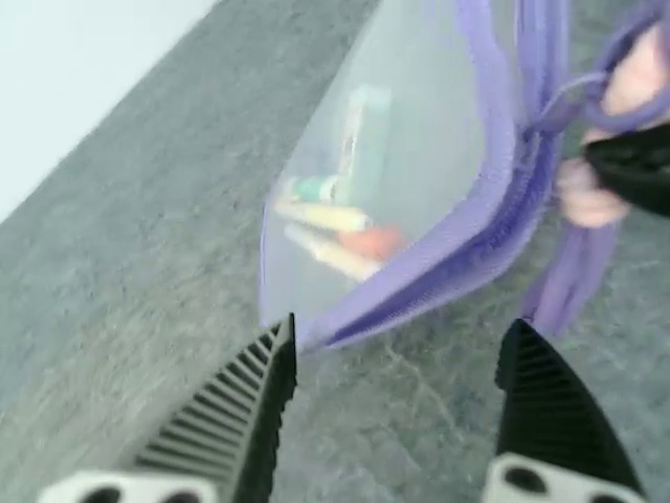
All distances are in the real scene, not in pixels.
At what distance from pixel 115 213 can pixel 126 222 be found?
0.057 feet

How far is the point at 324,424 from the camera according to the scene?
0.848ft

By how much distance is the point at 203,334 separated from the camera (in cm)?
30.9

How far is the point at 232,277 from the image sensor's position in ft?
1.049

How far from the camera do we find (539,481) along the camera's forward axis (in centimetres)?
7.2

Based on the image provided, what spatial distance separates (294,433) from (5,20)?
0.370 meters

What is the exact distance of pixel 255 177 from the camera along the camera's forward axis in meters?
0.349

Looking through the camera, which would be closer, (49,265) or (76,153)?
(49,265)

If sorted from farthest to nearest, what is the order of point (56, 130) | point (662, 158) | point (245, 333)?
point (56, 130), point (245, 333), point (662, 158)

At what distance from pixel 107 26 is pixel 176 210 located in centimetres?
18.2

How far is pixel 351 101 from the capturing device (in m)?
0.344

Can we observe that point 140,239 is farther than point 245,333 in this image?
Yes

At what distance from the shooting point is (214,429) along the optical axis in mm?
88

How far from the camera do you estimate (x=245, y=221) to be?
33.6cm

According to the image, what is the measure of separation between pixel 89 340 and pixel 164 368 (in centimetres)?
7.3

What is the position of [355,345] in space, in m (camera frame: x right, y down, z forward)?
(0.013, 0.054, 0.271)

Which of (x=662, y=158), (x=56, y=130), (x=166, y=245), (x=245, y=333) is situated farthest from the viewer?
(x=56, y=130)

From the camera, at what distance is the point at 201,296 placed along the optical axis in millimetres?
322

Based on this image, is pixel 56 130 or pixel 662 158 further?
pixel 56 130

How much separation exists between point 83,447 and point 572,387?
1.021 ft

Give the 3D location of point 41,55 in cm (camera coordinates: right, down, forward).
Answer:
(-23.7, -16.0, 38.5)

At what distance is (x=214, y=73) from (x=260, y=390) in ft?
1.228

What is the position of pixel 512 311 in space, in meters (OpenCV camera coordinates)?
(0.095, 0.032, 0.249)
